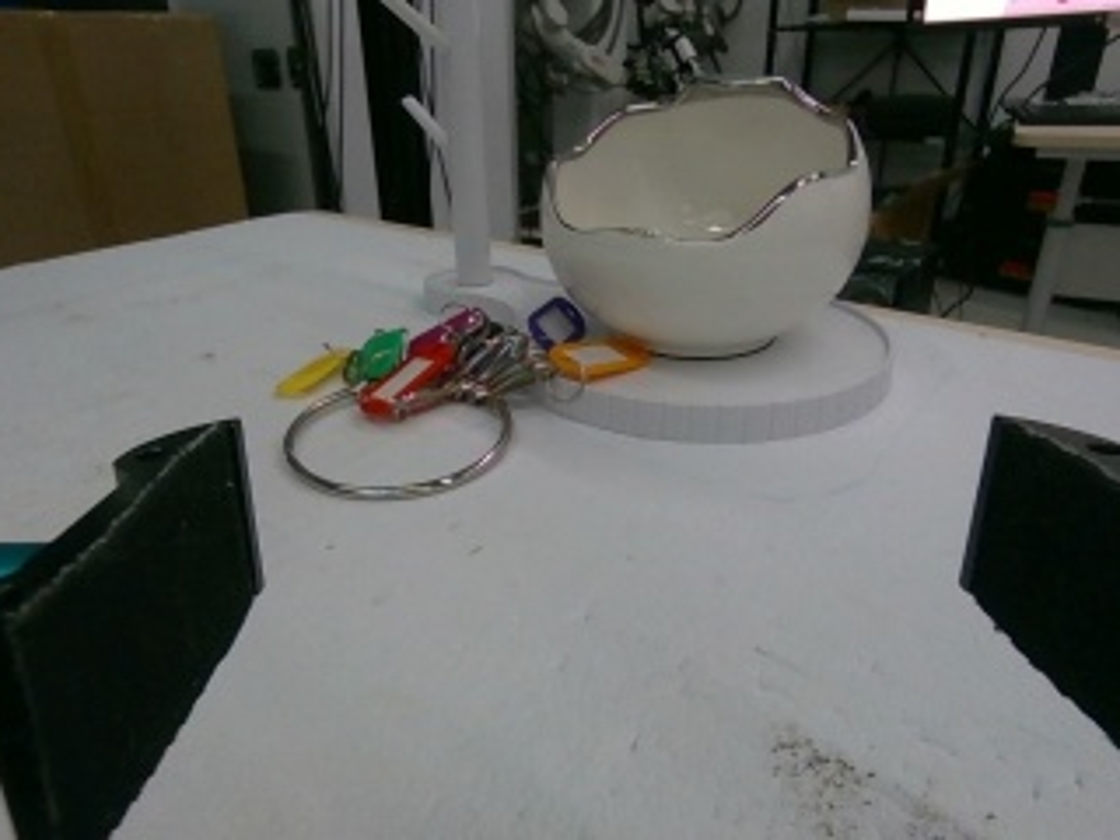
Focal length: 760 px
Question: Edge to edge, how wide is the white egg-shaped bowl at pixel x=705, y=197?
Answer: My estimate is 12.6cm.

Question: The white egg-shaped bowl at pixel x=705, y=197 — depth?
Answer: Approximately 36.4cm.

